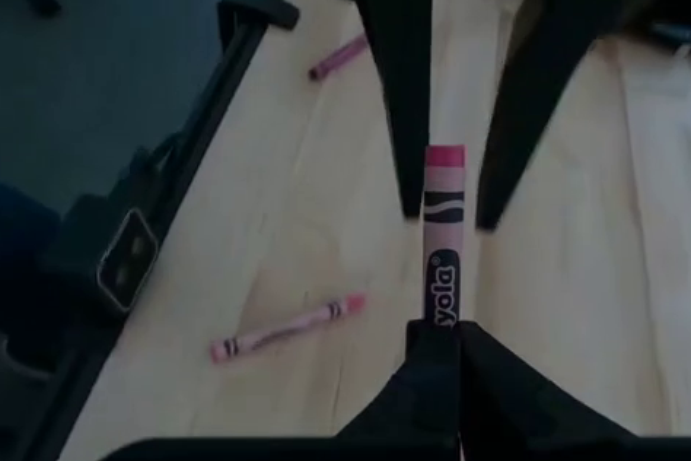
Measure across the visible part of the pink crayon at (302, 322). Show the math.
Physical span ≈ 9.1 cm
Endpoints: (212, 354), (365, 300)
Span in pixels = √((365 - 212)² + (354 - 300)²) = 162 px
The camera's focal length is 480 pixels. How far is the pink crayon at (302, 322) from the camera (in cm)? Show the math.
Distance = focal length × physical span / span in pixels = 480 × 9.1 / 162 = 27.0 cm
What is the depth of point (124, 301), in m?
0.240
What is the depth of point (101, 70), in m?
1.312
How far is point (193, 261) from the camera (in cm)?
28.1
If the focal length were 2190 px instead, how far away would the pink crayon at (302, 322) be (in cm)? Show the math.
Distance = focal length × physical span / span in pixels = 2190 × 9.1 / 162 = 123.0 cm
